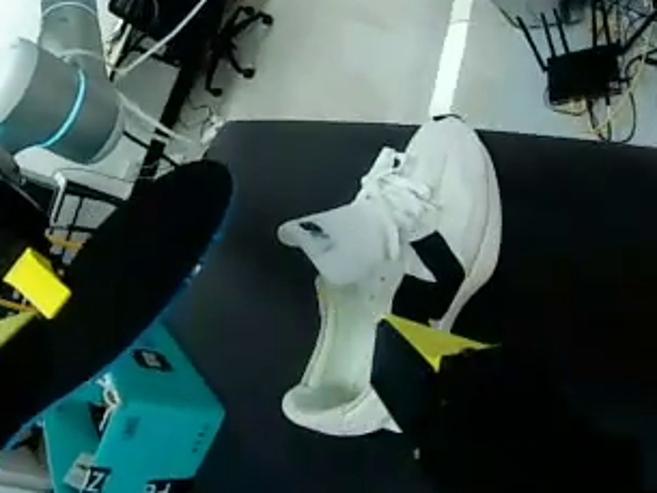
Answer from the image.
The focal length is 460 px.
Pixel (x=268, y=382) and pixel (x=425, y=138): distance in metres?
~0.34 meters

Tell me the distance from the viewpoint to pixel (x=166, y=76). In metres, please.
~3.04 meters

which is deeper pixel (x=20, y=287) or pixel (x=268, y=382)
pixel (x=268, y=382)

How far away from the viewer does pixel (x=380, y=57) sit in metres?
~1.73 meters

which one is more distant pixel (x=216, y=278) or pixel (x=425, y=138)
pixel (x=216, y=278)

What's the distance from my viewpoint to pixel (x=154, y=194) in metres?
~0.24 meters

